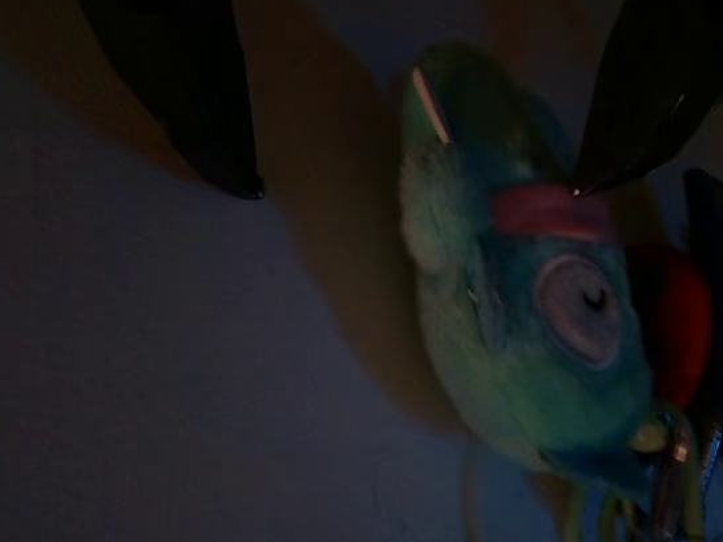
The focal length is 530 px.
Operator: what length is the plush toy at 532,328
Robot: 9.1cm
